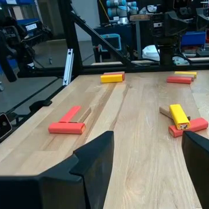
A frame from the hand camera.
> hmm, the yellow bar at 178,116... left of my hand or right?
Right.
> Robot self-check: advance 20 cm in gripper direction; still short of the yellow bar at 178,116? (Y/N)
Y.
